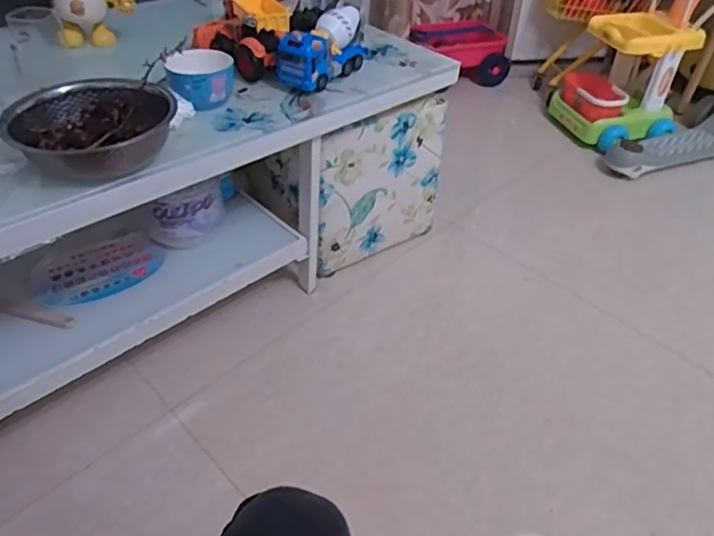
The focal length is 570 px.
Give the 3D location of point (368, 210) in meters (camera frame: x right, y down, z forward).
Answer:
(0.026, -0.127, 1.237)

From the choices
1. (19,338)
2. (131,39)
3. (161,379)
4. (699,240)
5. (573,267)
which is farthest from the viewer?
(699,240)

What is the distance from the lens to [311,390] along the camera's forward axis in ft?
3.511

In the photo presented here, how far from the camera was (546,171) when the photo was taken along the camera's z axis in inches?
70.75

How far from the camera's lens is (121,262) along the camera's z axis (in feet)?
3.537

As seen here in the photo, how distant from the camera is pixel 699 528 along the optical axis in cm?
90.2

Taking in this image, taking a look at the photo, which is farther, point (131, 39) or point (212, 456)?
point (131, 39)

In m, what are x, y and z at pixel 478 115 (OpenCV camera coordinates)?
(0.484, -0.606, 2.207)

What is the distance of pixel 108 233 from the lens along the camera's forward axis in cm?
110.3

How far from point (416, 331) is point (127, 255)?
583 millimetres

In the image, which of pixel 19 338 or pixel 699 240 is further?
pixel 699 240

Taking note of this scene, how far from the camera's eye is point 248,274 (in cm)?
109.1

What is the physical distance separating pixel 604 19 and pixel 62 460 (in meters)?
1.800

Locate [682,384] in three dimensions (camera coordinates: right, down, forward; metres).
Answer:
(0.640, 0.229, 1.099)

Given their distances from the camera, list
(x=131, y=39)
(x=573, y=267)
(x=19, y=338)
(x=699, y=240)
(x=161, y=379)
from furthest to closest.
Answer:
1. (x=699, y=240)
2. (x=573, y=267)
3. (x=131, y=39)
4. (x=161, y=379)
5. (x=19, y=338)

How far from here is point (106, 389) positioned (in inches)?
40.69

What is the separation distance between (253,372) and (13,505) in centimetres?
40.9

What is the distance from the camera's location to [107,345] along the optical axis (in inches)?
36.91

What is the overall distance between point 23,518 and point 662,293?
51.50 inches

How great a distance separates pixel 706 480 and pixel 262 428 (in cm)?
76.5

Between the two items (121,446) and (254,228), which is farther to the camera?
(254,228)

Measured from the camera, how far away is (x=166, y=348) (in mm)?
1106

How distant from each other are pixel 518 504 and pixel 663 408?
369 mm
